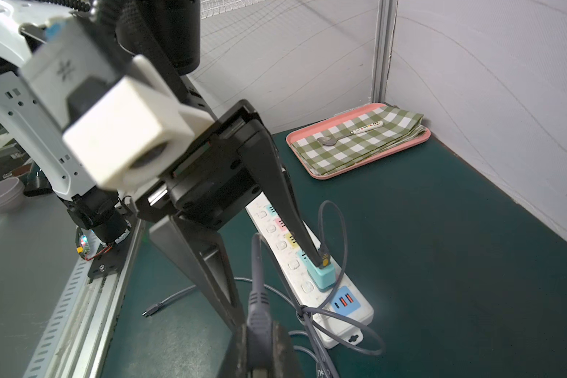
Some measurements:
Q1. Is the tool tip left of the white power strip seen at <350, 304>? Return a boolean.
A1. true

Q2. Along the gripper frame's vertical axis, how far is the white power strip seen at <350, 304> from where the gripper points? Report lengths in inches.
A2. down: 7.2 inches

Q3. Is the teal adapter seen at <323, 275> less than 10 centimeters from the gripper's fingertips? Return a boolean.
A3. false

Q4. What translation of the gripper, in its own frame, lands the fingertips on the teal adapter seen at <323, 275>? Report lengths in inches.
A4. right: 3.6 inches, then down: 5.8 inches, then forward: 7.7 inches

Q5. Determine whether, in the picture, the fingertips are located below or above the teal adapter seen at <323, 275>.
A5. below

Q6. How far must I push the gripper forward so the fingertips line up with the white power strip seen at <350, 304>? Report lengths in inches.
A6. 7.3 inches

